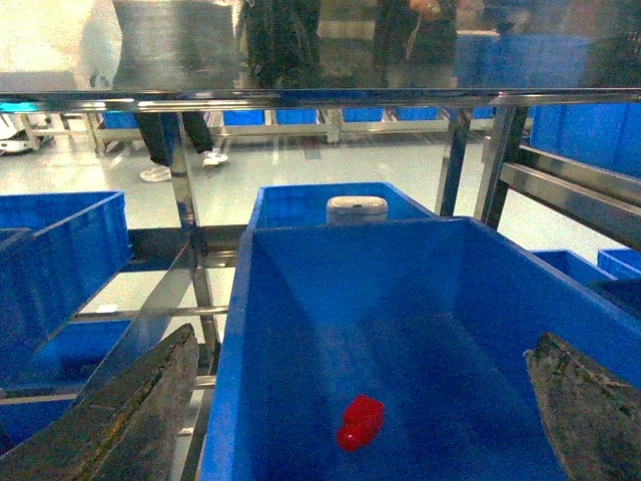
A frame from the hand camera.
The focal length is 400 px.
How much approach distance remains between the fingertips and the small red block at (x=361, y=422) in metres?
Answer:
0.20
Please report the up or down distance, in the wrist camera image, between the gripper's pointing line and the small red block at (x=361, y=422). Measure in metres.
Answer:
0.30 down
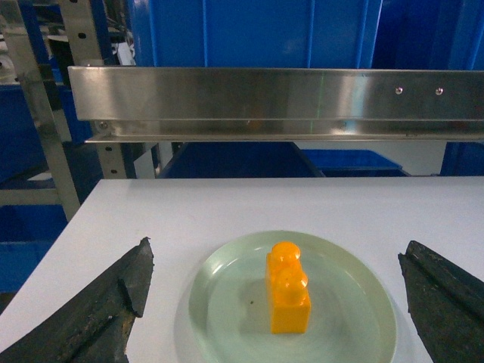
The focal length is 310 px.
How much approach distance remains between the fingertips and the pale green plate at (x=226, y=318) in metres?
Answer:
0.10
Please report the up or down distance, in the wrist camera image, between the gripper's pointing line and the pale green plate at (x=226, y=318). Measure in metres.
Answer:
0.17 down
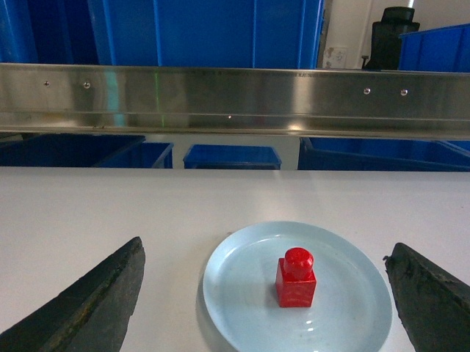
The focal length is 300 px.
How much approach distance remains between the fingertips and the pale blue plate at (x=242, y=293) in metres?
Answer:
0.13
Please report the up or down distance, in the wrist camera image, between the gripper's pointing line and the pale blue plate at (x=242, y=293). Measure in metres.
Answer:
0.18 down
